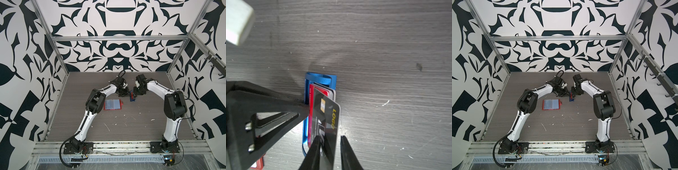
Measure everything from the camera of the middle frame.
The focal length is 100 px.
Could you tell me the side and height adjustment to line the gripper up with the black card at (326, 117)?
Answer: 0.7 cm to the left / 2.1 cm up.
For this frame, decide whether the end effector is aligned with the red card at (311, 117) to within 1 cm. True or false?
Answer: False.
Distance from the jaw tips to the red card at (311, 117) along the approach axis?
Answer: 3.0 cm.
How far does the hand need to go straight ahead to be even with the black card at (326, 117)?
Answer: 0.7 cm.
